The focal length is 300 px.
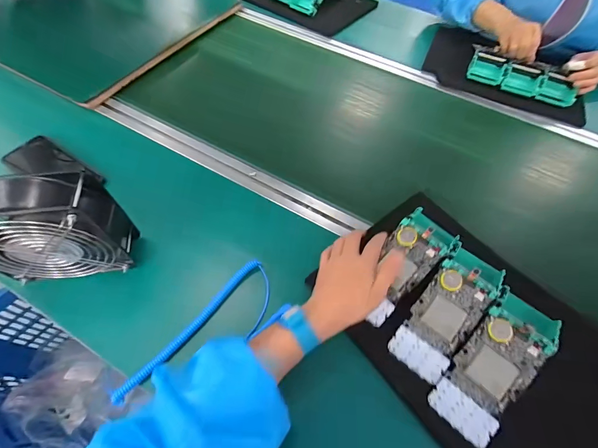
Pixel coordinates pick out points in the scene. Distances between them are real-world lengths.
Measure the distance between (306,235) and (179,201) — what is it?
1.041 feet

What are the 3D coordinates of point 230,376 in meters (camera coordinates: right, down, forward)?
(-0.064, 0.142, 0.284)

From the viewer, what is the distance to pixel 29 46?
2.628 feet

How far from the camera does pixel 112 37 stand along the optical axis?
915 millimetres

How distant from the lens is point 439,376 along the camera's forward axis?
1.160ft

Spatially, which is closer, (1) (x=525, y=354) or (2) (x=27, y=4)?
(1) (x=525, y=354)

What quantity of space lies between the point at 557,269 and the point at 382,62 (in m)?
0.991

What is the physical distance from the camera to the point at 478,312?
36.6cm

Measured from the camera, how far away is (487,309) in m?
0.363

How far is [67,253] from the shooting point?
361mm

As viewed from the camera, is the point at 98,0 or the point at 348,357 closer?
the point at 348,357

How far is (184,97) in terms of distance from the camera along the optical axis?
702 millimetres

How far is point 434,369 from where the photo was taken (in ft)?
1.174

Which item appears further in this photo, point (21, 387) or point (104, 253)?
point (21, 387)

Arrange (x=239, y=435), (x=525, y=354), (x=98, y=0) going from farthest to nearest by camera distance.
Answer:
(x=98, y=0), (x=525, y=354), (x=239, y=435)

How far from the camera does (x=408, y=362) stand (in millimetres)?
365

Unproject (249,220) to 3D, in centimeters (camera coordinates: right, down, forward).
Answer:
(-12.3, -0.9, 75.6)

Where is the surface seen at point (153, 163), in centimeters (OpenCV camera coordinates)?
(-34.5, -14.3, 72.1)

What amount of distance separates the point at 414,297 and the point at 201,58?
0.698 m

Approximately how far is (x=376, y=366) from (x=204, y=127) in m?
0.639

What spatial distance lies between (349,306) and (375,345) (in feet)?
0.249

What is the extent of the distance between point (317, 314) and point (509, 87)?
25.25 inches

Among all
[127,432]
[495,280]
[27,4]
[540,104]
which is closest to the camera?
[127,432]
